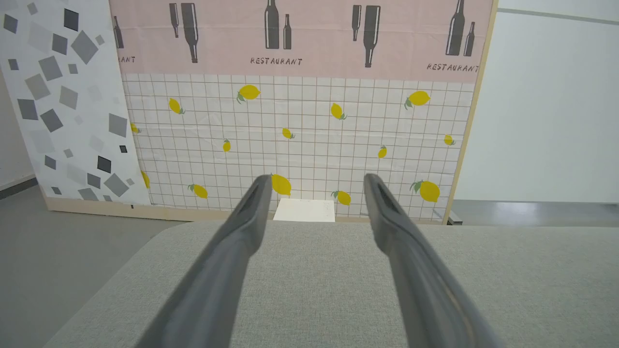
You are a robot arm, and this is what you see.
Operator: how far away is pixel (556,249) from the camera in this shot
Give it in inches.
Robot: around 14.4 in
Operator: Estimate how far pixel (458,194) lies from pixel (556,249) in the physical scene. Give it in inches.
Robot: around 32.1 in
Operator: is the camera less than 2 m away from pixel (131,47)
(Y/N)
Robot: Y
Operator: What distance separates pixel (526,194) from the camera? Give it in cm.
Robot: around 109.8 cm
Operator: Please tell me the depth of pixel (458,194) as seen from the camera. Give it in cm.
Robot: around 111.8 cm
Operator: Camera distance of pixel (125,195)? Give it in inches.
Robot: around 40.5 in
